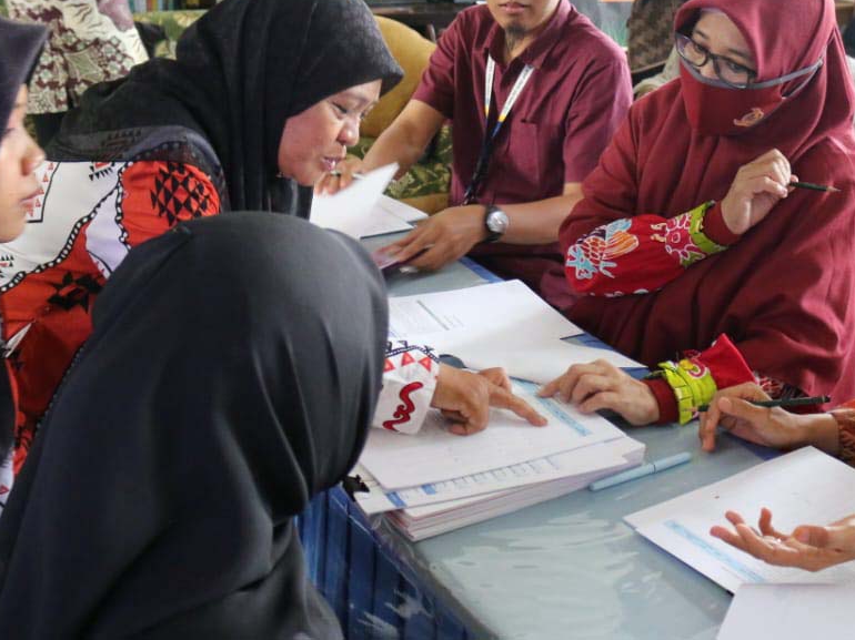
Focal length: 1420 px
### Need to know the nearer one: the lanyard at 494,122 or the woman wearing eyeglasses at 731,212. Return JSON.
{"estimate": "woman wearing eyeglasses"}

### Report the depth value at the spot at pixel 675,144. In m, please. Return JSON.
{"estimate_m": 2.17}

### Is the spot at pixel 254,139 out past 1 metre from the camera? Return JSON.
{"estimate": true}

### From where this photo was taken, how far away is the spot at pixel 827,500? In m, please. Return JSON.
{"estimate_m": 1.69}

